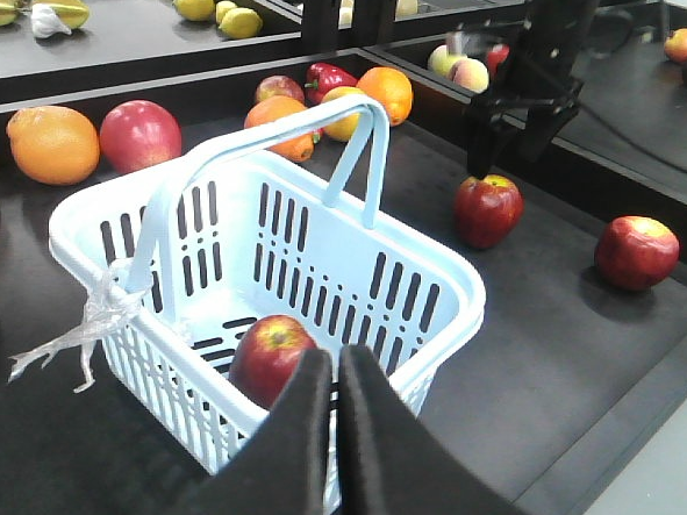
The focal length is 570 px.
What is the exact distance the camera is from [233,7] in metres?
1.206

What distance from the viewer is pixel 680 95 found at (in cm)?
122.3

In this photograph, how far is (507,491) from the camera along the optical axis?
43.4 centimetres

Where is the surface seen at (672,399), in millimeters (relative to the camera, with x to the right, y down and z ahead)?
(245, 105, 436)

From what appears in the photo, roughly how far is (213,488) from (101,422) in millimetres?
418

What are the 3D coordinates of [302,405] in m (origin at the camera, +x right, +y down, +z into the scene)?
(-0.006, 0.023, 0.091)

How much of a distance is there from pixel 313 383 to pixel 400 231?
335 mm

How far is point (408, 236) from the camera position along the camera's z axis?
1.392 feet

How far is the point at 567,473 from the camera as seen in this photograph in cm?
37.4

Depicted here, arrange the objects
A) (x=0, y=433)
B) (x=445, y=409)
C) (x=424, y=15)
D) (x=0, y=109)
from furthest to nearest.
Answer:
(x=424, y=15) → (x=0, y=109) → (x=445, y=409) → (x=0, y=433)

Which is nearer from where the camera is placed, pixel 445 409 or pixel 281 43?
pixel 445 409

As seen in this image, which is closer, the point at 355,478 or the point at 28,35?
the point at 355,478

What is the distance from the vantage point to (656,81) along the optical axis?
4.217ft

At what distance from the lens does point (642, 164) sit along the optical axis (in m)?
0.925

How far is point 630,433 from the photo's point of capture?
40.4 centimetres

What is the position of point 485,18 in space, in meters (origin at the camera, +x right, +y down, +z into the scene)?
(0.323, -0.546, 1.308)

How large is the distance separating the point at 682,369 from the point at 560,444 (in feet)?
0.365

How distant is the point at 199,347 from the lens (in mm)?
513

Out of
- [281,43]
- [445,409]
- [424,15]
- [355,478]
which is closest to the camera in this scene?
[355,478]

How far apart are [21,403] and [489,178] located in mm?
515

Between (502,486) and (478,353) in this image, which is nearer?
(502,486)

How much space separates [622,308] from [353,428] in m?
0.607

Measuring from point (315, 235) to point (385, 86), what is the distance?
47.7 cm
